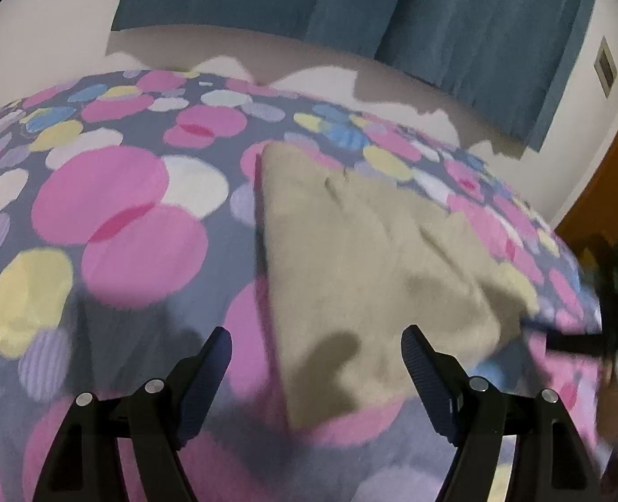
### Determine the distance from the spot at column 301, row 419 to the spot at column 267, row 44. [cm]
73.6 cm.

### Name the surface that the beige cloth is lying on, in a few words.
A bed with a patterned cover

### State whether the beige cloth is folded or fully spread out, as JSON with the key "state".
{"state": "folded"}

### How far does the spotted bedspread located at column 120, row 211 lie from the point of view of this shot? [cm]
20.6 cm.

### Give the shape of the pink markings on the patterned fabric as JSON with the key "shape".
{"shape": "round"}

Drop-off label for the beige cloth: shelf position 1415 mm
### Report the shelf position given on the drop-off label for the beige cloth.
The label gives the shelf position as 1415 mm.

### Now find how far the spotted bedspread located at column 120, row 211 is from the spot at column 191, row 76. [cm]
49.6 cm.

